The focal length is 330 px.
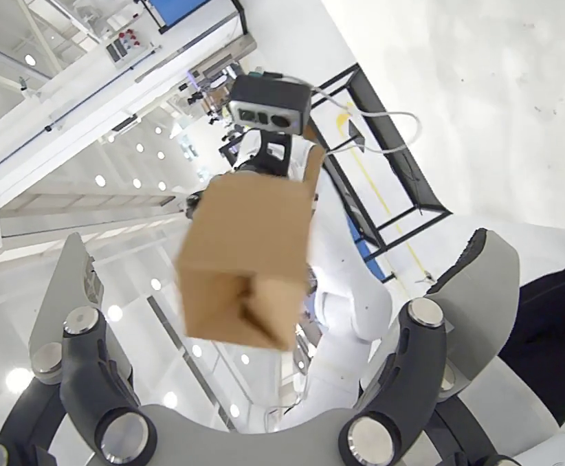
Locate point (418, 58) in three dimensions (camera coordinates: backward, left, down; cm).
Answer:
(-51.1, -21.1, -27.4)

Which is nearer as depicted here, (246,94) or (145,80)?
(246,94)

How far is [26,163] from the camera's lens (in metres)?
3.395

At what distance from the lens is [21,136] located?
11.124ft

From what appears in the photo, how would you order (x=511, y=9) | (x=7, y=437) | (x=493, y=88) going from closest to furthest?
1. (x=7, y=437)
2. (x=511, y=9)
3. (x=493, y=88)

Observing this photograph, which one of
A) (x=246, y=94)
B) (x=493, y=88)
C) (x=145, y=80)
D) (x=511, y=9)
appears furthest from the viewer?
(x=145, y=80)

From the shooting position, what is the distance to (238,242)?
0.203 meters

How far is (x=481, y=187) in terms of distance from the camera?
0.568 meters

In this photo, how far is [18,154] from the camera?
3394mm

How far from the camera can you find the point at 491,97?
0.419 m

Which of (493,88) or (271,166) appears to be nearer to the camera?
(271,166)

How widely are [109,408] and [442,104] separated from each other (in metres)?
0.596

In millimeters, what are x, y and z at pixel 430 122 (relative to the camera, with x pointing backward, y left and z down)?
(-598, -262, -198)

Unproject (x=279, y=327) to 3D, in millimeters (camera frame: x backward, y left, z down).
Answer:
(-220, 6, 63)

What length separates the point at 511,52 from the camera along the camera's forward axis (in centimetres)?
34.7

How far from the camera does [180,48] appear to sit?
3779 mm

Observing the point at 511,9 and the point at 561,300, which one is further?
the point at 561,300

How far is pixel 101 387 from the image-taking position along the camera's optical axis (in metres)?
0.069

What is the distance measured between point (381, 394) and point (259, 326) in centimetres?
16.2

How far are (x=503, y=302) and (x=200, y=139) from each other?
6.212 m

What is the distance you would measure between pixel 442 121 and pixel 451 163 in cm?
9.1

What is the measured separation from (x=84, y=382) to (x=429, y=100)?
2.040 feet

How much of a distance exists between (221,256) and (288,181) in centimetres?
9.1
